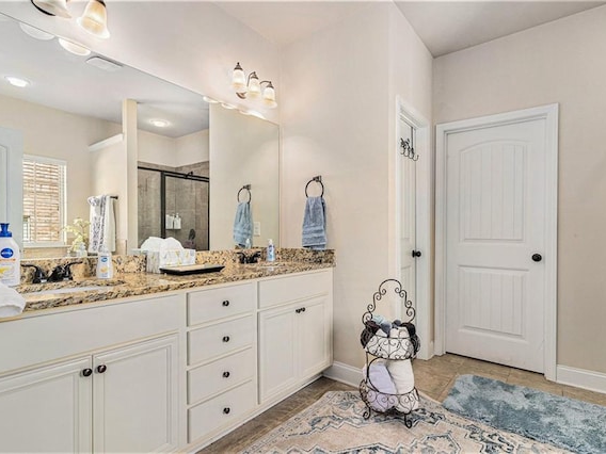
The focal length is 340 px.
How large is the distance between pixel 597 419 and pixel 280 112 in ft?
9.93

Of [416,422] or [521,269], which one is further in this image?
[521,269]

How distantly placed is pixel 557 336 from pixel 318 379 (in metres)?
1.80

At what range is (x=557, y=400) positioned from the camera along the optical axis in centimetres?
219

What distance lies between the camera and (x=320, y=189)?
2681 millimetres

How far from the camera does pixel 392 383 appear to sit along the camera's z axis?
1986 millimetres

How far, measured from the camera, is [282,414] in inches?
82.0

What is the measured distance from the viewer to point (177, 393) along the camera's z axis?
5.24ft

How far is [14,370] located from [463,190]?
10.1ft

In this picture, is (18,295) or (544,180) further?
(544,180)

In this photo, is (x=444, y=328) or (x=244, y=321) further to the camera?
(x=444, y=328)

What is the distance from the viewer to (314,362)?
2397 mm

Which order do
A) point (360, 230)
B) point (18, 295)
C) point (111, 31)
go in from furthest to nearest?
point (360, 230) > point (111, 31) > point (18, 295)

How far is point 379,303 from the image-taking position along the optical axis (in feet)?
7.81

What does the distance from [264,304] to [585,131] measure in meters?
2.54

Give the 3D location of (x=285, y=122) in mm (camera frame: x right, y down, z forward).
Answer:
(-147, -893, 2903)

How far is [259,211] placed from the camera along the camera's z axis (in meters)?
2.75

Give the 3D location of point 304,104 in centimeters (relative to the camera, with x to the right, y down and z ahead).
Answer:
(2, -100, 279)

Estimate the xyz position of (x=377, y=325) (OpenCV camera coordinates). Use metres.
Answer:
(0.46, 0.61, 2.09)

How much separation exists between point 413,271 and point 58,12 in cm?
287

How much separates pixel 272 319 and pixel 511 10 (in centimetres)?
271

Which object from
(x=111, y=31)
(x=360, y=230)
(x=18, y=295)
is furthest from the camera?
(x=360, y=230)

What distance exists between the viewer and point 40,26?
64.2 inches
